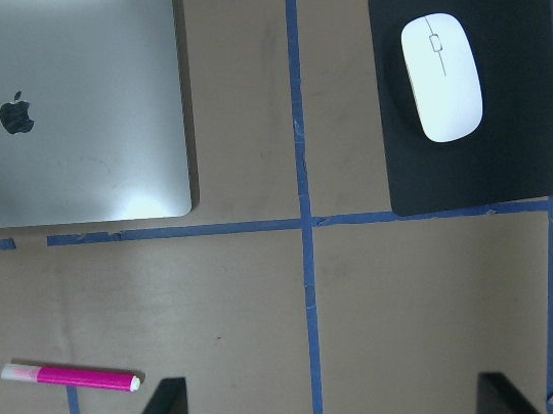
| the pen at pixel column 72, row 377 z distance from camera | 474 mm. |
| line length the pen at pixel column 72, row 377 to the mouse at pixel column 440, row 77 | 450 mm. |
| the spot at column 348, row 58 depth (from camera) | 434 mm. |
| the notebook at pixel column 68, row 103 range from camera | 443 mm. |
